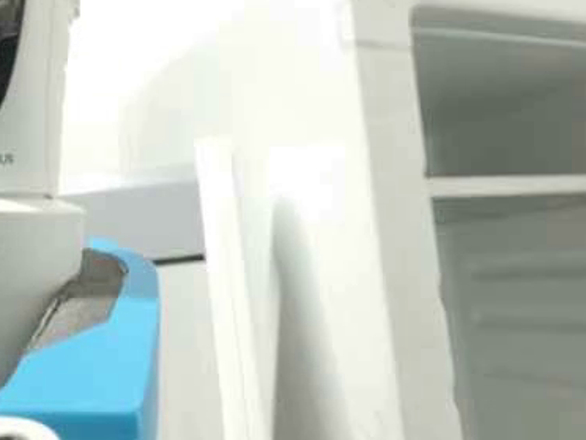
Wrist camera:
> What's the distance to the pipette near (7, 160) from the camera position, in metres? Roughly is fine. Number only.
0.11
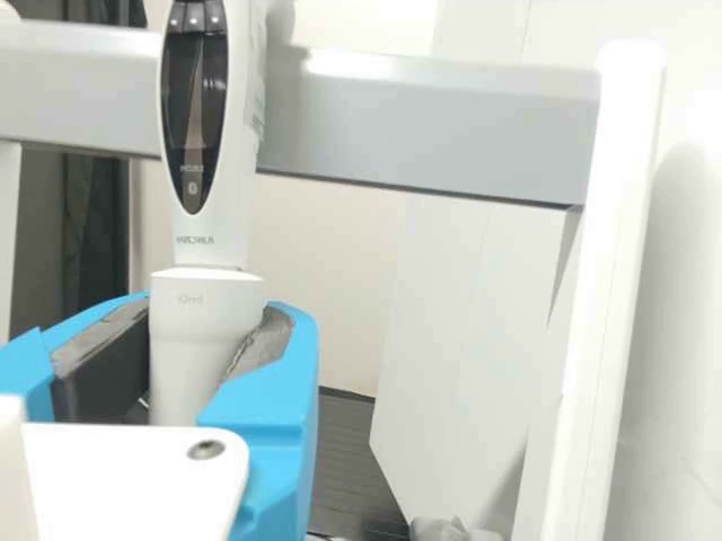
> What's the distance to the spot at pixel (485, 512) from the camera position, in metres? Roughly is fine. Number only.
0.30
